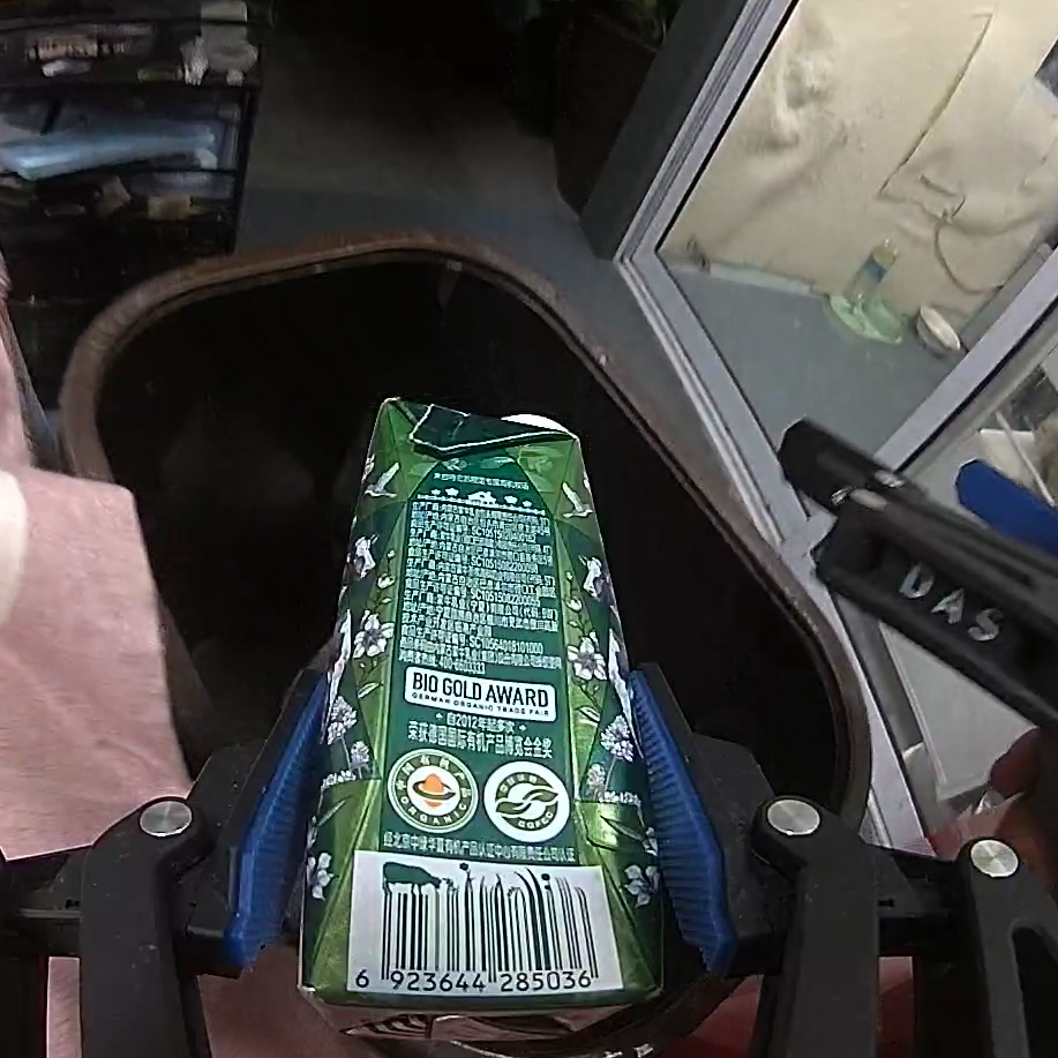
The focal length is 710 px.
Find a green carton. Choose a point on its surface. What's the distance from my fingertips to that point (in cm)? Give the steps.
Where the fingertips would meet: at (481, 688), depth ≈ 13.1 cm
Green carton: at (482, 856), depth ≈ 8.3 cm
Ahead = object depth - fingertip depth = 8.3 - 13.1 = -4.8 cm
Right of the fingertips ≈ 0.0 cm
Down from the fingertips ≈ 1.0 cm
Distance = sqrt(ahead^2 + right^2 + down^2) = sqrt((-4.8)^2 + 0.0^2 + 1.0^2) = 4.9 cm
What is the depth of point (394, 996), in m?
0.068
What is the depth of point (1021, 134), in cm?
136.4
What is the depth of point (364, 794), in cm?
8.7
